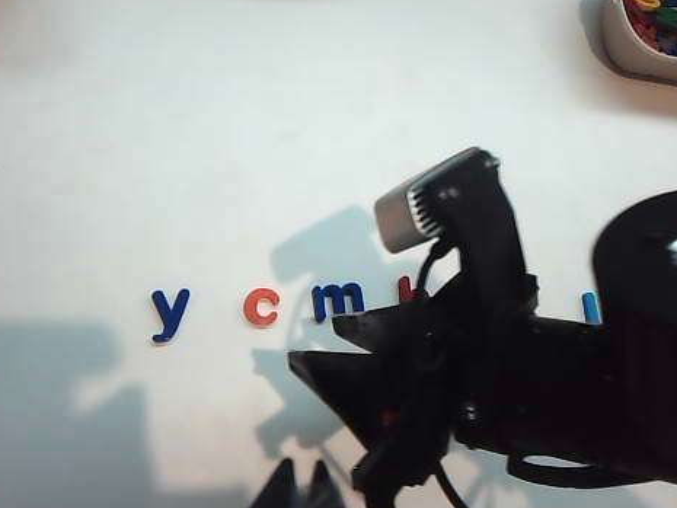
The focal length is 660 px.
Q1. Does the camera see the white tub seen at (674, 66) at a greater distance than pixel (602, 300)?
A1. yes

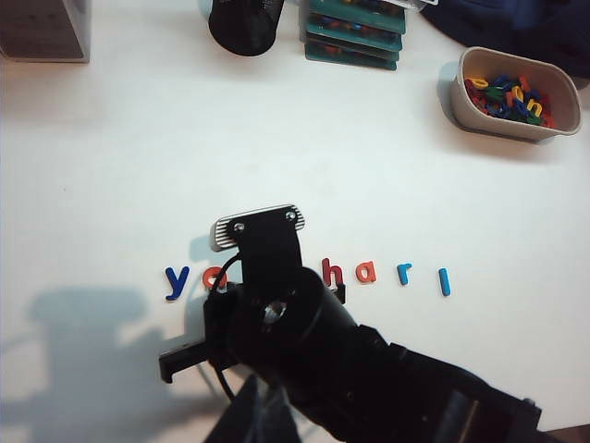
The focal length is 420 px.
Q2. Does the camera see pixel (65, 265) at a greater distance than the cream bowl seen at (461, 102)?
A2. no

